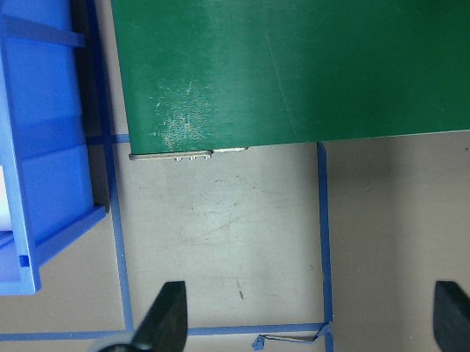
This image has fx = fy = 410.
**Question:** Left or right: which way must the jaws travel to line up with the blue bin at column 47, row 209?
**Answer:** left

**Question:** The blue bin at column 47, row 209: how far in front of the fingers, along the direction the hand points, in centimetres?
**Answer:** 21 cm

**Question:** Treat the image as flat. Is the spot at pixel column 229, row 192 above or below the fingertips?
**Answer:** above

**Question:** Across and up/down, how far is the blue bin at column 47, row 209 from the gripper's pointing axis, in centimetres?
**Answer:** 23 cm to the left; 3 cm down

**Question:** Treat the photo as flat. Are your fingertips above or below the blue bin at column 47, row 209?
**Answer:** below

